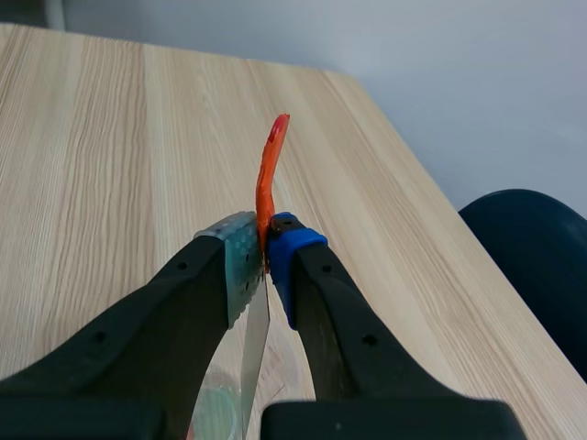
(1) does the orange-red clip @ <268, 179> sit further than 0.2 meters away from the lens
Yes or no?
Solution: No
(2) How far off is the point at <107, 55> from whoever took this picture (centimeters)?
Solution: 52.0
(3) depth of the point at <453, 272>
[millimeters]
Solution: 414
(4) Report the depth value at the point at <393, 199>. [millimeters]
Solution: 477
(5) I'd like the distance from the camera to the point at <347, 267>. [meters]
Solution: 0.376
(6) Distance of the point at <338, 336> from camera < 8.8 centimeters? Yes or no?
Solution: Yes
